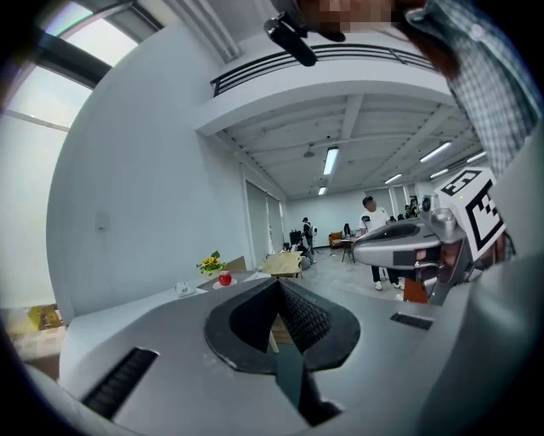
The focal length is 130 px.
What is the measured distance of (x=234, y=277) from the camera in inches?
33.81

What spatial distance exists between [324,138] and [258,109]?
1471 millimetres

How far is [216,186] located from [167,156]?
71.6 centimetres

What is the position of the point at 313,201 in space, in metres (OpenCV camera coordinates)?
(1.621, -0.637, 5.136)

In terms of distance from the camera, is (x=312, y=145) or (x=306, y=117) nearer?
(x=306, y=117)

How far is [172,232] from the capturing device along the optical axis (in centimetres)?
90.6

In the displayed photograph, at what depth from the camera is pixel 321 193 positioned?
4.778m

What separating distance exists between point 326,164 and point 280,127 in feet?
4.223

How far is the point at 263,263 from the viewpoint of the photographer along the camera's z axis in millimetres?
2262

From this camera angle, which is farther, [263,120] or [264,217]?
[264,217]

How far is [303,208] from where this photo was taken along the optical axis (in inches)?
204.45

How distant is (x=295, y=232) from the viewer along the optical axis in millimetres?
5059

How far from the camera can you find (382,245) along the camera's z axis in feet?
0.388

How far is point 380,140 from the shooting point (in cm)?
202.6

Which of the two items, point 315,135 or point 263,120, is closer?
point 263,120

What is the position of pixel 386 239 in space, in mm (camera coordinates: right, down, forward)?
(136, 28, 125)

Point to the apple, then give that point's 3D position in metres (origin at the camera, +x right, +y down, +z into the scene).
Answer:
(223,278), at (-0.300, 0.373, 0.698)

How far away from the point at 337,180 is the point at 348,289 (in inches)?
140.05
